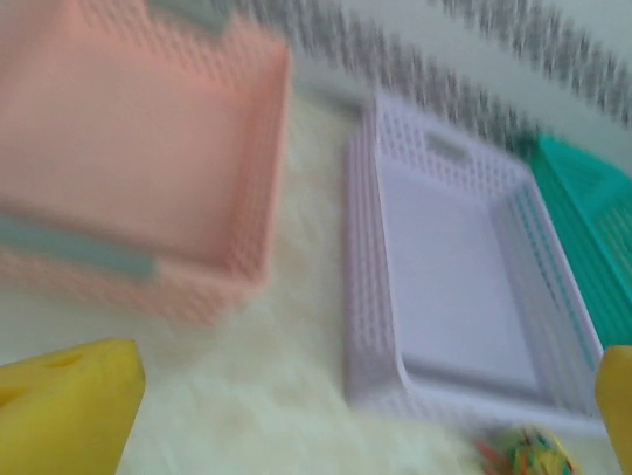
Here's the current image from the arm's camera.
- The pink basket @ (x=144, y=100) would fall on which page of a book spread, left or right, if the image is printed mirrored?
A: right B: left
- A
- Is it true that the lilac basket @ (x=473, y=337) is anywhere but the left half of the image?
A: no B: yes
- B
